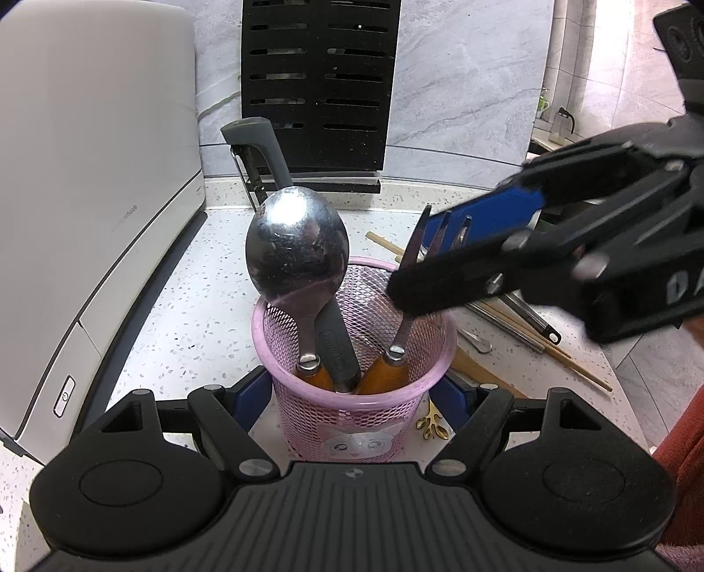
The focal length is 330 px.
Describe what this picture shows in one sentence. A gripper is positioned around a pink mesh basket holding kitchen utensils on a speckled counter, with a white appliance to the left and more utensils lying behind it.
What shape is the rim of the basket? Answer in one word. Round
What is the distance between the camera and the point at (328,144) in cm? 33.2
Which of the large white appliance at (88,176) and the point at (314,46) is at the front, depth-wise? large white appliance at (88,176)
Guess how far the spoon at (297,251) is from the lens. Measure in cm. 11.0
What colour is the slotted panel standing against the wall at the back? The slotted panel is black.
